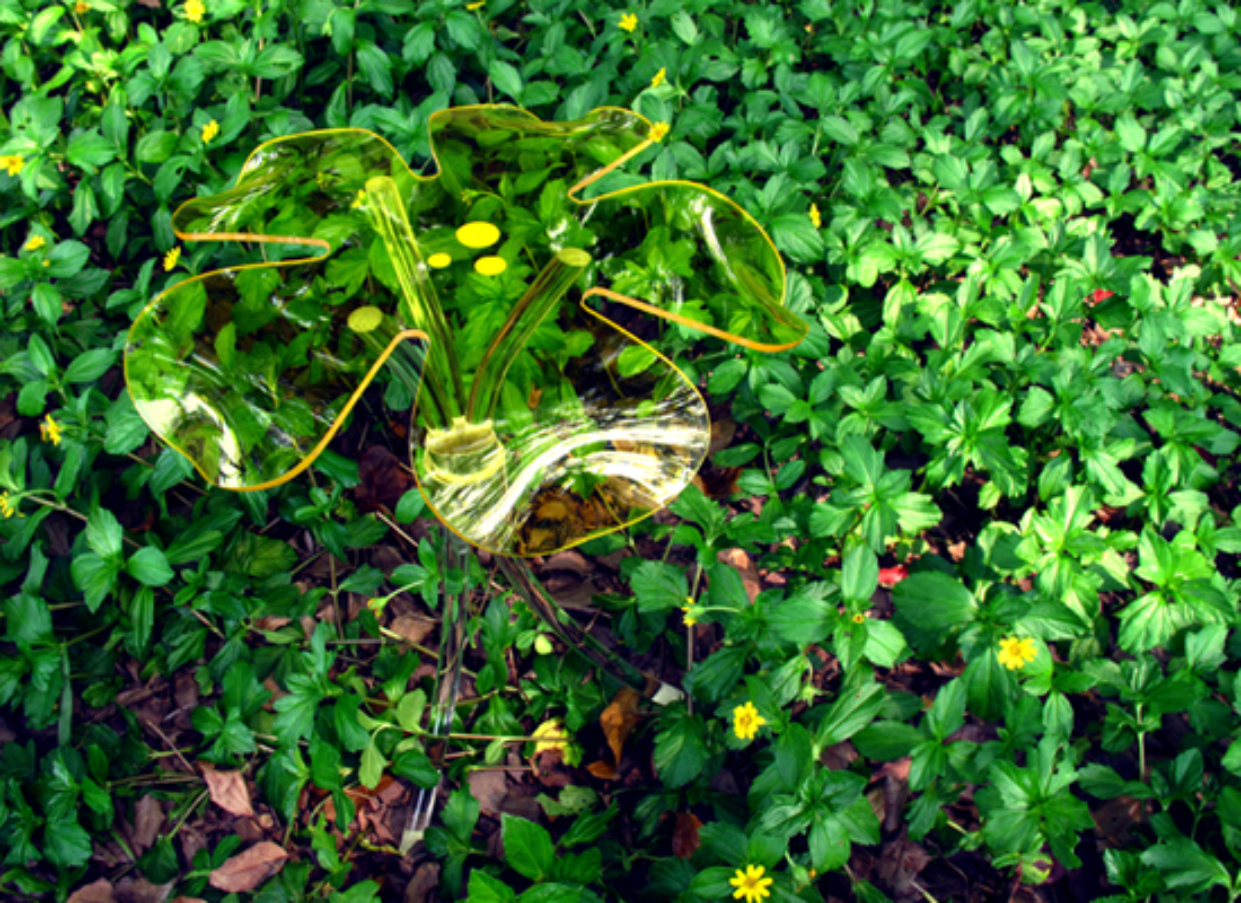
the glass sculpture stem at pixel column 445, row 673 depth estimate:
805 mm.
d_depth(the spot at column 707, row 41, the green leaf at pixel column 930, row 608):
316 mm.
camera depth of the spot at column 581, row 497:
561 mm.
